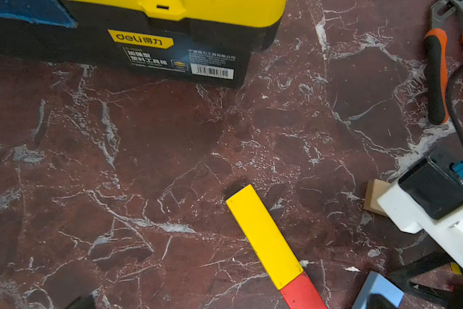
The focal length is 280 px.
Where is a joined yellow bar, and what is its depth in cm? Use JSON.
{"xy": [252, 216], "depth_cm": 26.7}
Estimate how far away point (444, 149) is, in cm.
30.7
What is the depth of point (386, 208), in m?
0.188
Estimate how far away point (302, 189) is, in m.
0.290
